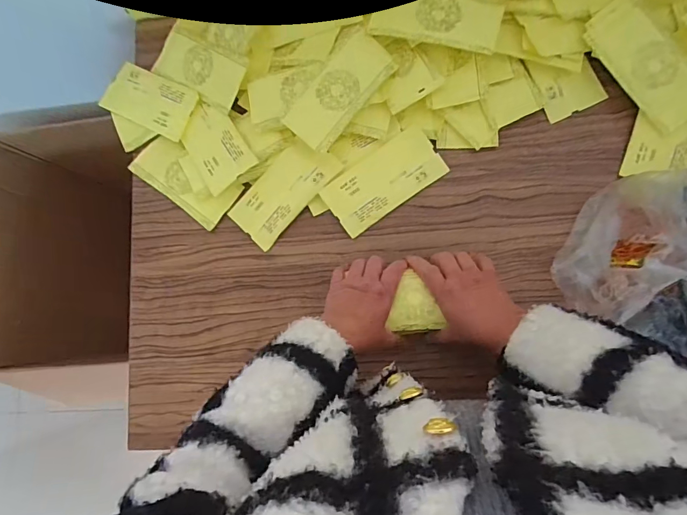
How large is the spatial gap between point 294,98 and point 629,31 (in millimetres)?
454

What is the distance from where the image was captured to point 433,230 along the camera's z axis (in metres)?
0.589

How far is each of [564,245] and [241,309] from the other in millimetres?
470

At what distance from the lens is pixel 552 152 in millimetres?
587

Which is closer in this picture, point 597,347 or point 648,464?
point 648,464

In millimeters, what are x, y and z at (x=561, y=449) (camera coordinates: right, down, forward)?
(120, 105, 223)

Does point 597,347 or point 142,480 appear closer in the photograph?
point 142,480

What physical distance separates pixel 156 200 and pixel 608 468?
654 millimetres

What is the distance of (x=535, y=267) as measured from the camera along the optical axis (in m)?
0.561

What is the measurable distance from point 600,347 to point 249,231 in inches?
18.54

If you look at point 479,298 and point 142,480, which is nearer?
point 142,480

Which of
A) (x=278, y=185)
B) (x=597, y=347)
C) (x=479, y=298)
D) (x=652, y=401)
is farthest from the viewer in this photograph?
(x=278, y=185)

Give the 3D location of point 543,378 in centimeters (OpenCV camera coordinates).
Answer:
(19.0, 11.5, 38.6)

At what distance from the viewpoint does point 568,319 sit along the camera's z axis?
1.327 feet

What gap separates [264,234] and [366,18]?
0.347 metres

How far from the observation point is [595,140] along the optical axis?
22.73 inches

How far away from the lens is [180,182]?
0.649 meters

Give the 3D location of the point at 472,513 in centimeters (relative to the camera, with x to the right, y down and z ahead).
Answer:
(6.5, 12.9, 20.5)

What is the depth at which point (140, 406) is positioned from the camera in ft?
2.043

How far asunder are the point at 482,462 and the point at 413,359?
1.093ft

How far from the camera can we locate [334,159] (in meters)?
0.605

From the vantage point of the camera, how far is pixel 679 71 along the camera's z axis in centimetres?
53.2

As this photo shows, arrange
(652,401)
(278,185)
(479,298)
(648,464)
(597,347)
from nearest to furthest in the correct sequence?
1. (648,464)
2. (652,401)
3. (597,347)
4. (479,298)
5. (278,185)
